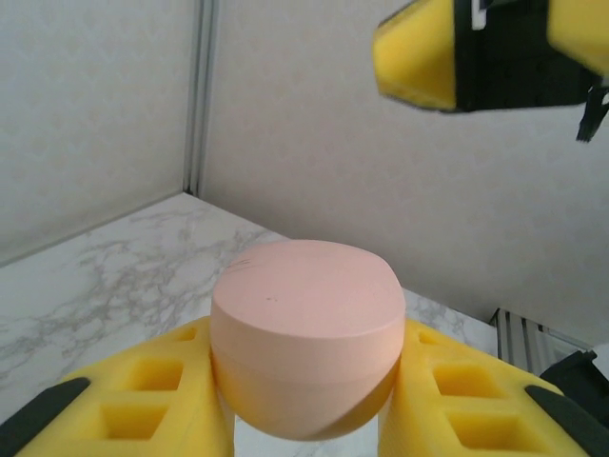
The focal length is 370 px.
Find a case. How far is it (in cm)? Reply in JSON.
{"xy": [304, 328], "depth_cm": 5.8}
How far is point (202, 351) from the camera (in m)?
0.07
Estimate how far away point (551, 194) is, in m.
0.61
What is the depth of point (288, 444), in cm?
39.8
